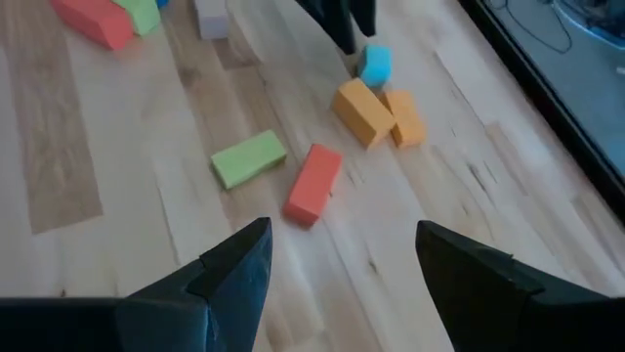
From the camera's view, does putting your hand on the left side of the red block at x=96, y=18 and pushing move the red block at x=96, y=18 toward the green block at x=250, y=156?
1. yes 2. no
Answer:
1
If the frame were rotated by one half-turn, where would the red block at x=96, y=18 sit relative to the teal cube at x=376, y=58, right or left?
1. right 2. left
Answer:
1
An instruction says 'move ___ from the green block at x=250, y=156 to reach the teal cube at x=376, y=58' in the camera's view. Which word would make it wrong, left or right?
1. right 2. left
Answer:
2
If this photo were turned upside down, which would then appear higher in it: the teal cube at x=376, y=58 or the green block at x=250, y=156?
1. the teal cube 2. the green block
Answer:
2
